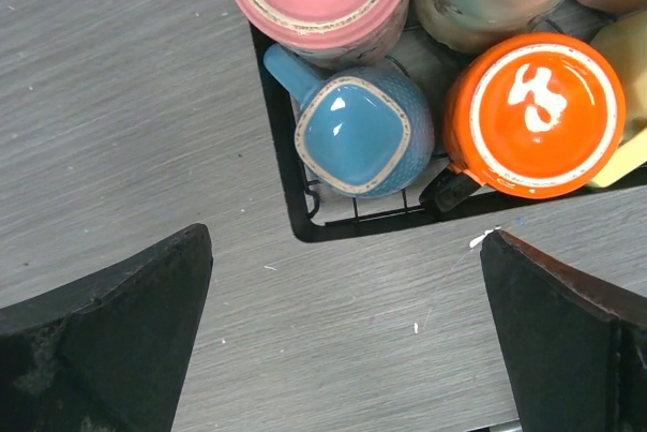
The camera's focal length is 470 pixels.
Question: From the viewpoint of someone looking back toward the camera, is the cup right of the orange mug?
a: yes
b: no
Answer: a: yes

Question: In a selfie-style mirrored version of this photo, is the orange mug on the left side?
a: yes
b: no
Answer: a: yes

